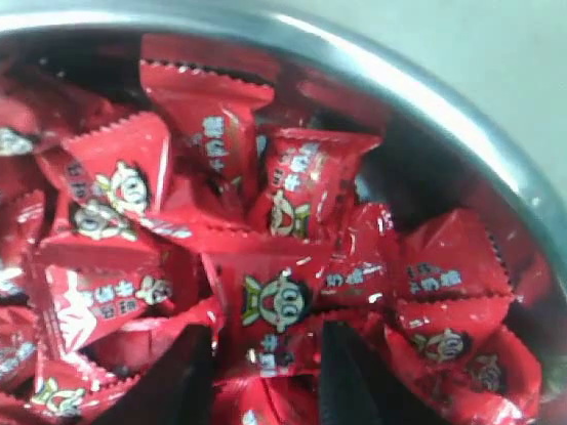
Query: The bowl at (443, 158) would fall on which page of a book spread, right or left, if the image is printed mirrored?
(A) left
(B) right
Result: A
Query: Gust hitting the bowl at (443, 158) on its outward-facing side: would it move right or left in the photo?
(A) right
(B) left
Result: B
